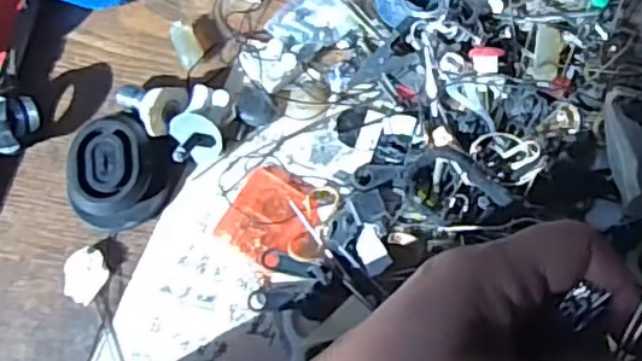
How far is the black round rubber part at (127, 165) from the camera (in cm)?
30.7
